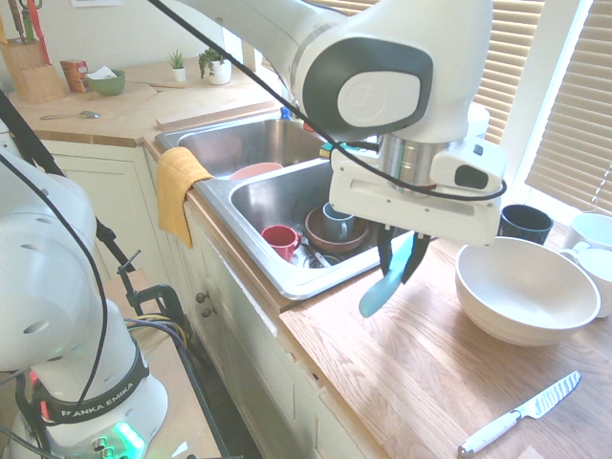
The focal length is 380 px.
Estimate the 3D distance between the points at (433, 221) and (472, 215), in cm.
4.2
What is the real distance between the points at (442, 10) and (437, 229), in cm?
22.5
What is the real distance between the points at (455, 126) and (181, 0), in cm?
27.2
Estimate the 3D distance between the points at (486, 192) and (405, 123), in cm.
11.8
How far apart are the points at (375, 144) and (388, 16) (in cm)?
14.9
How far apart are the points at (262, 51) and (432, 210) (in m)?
0.250
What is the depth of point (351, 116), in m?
0.314
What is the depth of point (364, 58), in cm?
29.0
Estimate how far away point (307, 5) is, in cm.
37.9
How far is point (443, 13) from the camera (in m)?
0.298
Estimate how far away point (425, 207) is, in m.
0.427
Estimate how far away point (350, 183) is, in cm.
45.7
